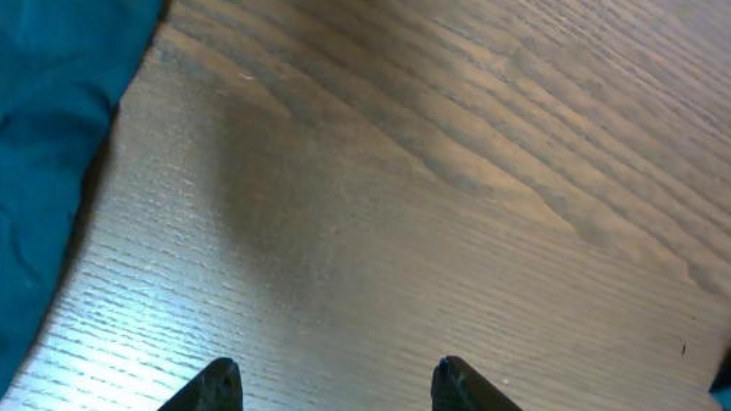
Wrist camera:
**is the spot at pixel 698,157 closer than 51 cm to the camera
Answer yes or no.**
yes

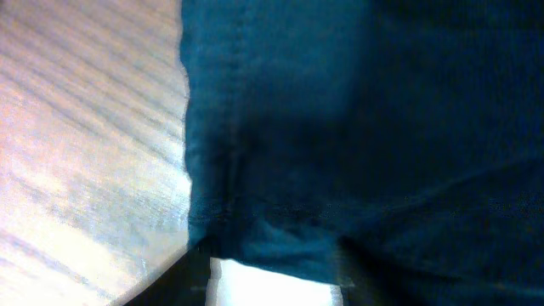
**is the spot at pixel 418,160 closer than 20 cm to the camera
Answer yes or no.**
yes

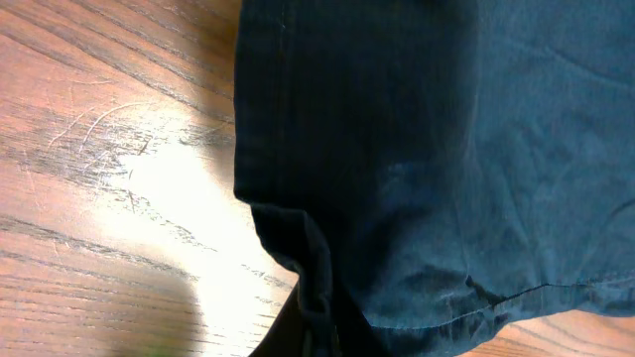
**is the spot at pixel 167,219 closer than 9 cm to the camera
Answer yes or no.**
no

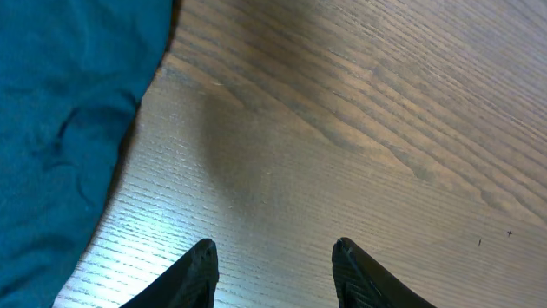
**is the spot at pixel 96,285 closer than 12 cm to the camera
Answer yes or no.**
no

